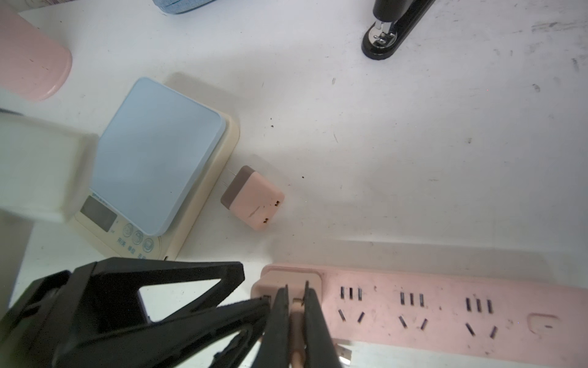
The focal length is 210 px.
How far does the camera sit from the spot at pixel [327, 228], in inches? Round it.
8 in.

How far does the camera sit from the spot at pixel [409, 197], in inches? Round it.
7 in.

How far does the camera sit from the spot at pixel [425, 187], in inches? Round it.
7 in.

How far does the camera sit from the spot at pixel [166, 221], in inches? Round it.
7 in.

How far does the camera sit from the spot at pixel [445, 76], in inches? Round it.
8 in.

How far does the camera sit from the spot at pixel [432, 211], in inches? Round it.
7 in.

